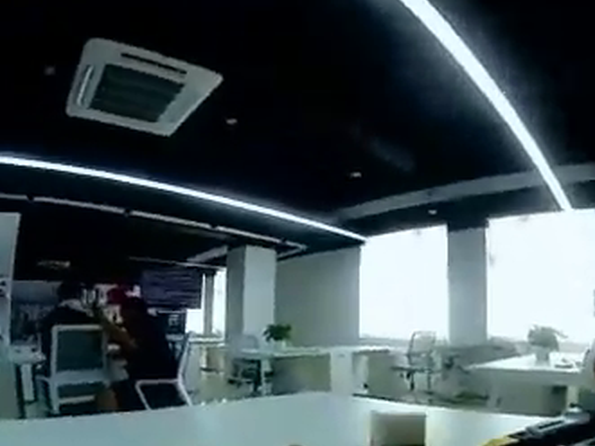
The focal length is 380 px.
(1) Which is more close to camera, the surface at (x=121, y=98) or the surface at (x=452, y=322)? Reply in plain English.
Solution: Pretty sure it's the surface at (x=121, y=98).
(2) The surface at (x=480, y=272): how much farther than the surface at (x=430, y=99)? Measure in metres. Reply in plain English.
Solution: It's 1.76 m farther away.
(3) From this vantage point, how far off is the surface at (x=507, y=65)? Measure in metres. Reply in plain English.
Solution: Its depth is about 2.17 m.
